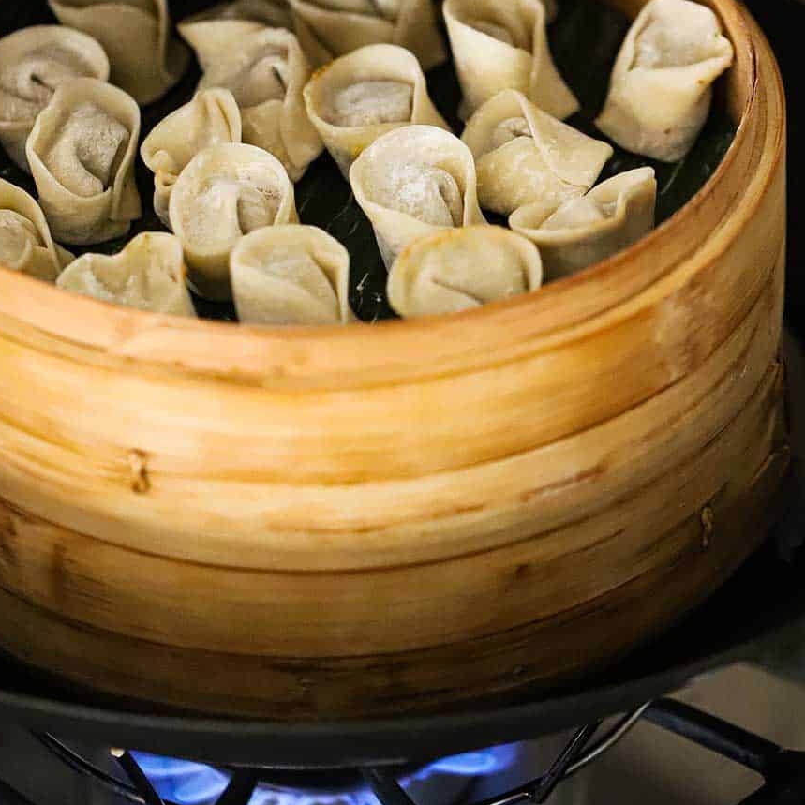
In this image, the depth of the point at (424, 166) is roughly 50cm.
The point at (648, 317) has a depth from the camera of 43cm.
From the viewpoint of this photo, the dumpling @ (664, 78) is 51cm away.
